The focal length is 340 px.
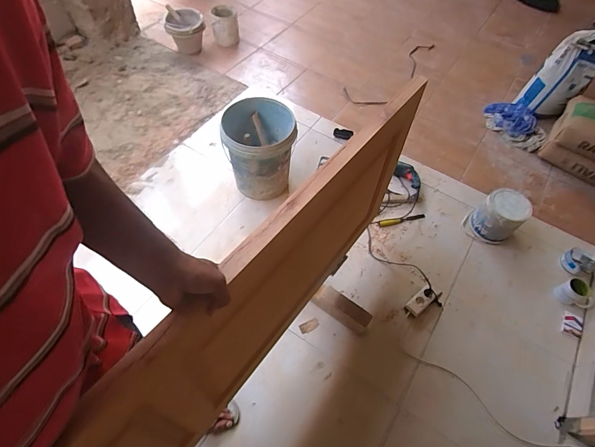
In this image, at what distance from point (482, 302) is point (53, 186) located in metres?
1.57

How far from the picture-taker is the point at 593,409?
1.11m

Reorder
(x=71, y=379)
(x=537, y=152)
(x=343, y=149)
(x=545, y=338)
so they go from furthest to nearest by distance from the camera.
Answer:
1. (x=537, y=152)
2. (x=545, y=338)
3. (x=343, y=149)
4. (x=71, y=379)

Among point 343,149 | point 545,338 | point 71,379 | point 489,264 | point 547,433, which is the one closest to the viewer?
point 71,379

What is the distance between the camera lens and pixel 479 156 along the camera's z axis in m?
2.01

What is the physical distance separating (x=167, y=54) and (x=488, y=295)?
96.15 inches

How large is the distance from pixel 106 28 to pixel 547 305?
9.477ft

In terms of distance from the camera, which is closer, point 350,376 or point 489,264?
point 350,376

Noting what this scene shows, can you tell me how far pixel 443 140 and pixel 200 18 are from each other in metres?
1.76

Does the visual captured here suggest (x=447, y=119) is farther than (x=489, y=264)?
Yes

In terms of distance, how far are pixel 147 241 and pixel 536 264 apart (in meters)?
1.66

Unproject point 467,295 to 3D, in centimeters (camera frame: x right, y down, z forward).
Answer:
(71.4, 30.3, 144.6)

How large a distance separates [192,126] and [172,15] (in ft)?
3.08

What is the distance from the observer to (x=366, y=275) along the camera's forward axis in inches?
57.88

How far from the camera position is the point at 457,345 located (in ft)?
4.37

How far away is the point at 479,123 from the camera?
2.08m

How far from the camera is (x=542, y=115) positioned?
2.06m

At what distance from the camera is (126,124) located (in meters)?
1.87

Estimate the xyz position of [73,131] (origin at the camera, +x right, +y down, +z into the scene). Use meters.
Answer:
(-0.217, -0.089, 0.334)

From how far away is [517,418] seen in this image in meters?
1.21

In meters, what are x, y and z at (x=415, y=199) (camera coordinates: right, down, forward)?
(0.564, -0.113, 1.644)

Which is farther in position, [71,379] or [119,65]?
[119,65]

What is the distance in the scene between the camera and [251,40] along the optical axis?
97.01 inches
